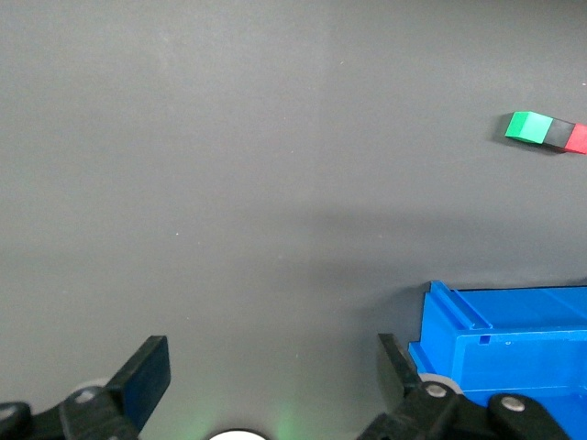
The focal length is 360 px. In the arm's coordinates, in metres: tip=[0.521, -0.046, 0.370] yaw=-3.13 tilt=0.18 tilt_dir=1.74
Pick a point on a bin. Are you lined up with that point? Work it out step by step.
Bin: pixel (505, 339)
Where the gripper would land: (281, 200)
Error right in the picture ≈ 0.275 m
Error up in the picture ≈ -0.157 m
Picture right, in the arm's axes = (cos(yaw), sin(yaw)) = (cos(-3.13), sin(-3.13)) = (-1.000, -0.012)
Picture up, in the arm's axes = (-sin(yaw), cos(yaw)) = (0.012, -1.000)
Move = error right × picture right + error up × picture up = 0.275 × (-1.000, -0.012) + (-0.157) × (0.012, -1.000) = (-0.277, 0.154) m
New position = tip + move = (0.521, -0.046) + (-0.277, 0.154) = (0.244, 0.108) m
Distance to move = √((-0.277)² + 0.154²) = 0.317 m
Lined up (within 0.02 m)? 0.317 ≥ 0.02, so no
